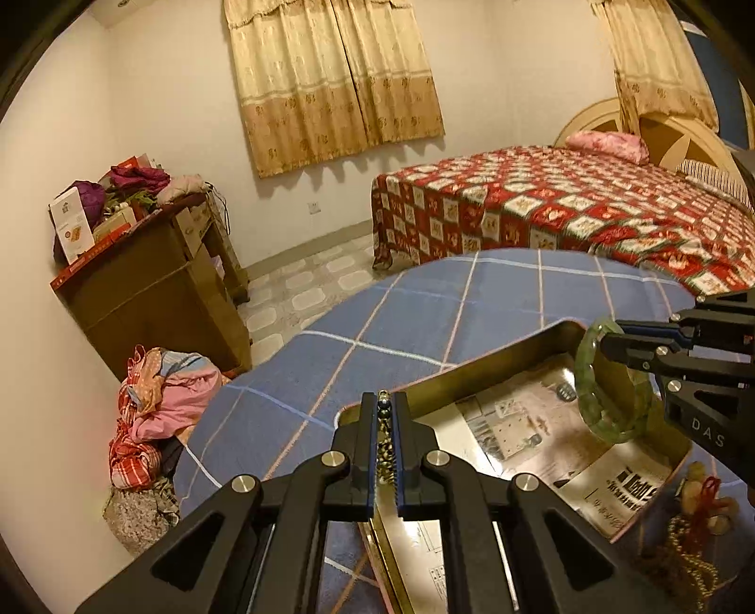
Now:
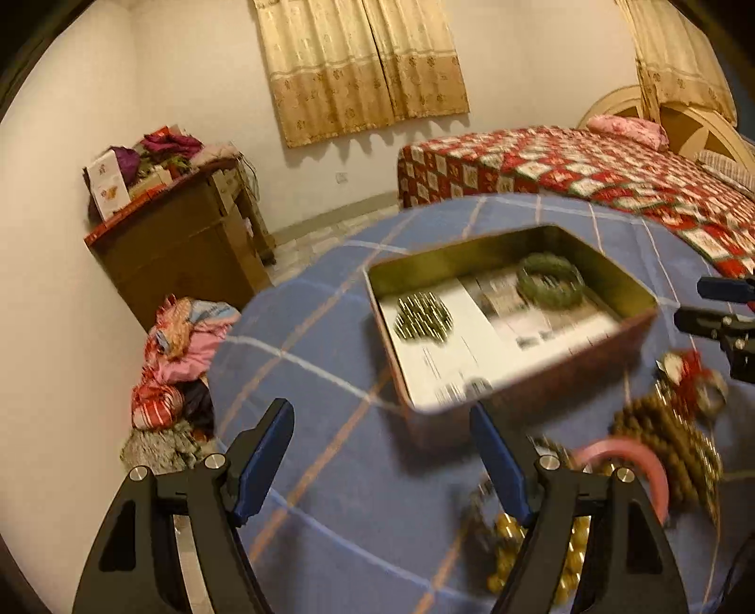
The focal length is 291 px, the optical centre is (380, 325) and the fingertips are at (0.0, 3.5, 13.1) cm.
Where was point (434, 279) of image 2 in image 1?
[425, 407]
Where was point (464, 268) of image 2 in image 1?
[463, 389]
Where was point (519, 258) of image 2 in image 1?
[531, 366]
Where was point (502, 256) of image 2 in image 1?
[509, 366]
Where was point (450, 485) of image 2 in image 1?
out of view
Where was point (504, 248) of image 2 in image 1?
[512, 359]
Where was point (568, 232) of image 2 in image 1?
[587, 328]
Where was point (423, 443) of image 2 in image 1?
out of view
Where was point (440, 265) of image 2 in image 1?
[433, 393]
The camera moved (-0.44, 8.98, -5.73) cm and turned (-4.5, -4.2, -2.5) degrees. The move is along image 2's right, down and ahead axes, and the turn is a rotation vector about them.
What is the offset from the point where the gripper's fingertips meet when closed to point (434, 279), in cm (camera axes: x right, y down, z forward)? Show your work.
In image 1: (425, 407)
Lens distortion: small
Corrected for the turn = (425, 407) rotated by (4.5, 4.2, 2.5) degrees = (443, 386)
Shift in y = 386 - 279 = 107 px
Pixels from centre = 386 - 325 = 61 px
Depth = (focal length * move down - pixels from centre * move ahead) / shift = (291 * 8.98 - 61 * (-5.73)) / 107 = (2613.18 - (-349.53)) / 107 = 2962.71 / 107 = 27.7 cm
Right of the camera ~ 5.3 cm
Down from the camera ~ -4.4 cm
From the fingertips = (right, down, depth) - fingertips = (5.3, -4.4, 27.7) - (0.0, 3.5, 13.1) = (5.3, -7.9, 14.6) cm
Between the fingers? no
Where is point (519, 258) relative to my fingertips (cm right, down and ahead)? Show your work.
In image 1: (531, 366)
Lens distortion: too large to triangulate
Estimated depth ~ 27.0 cm
Right of the camera ~ 14.3 cm
Down from the camera ~ -6.9 cm
From the fingertips = (right, down, depth) - fingertips = (14.3, -6.9, 27.0) - (0.0, 3.5, 13.1) = (14.3, -10.4, 13.9) cm
Between the fingers? no
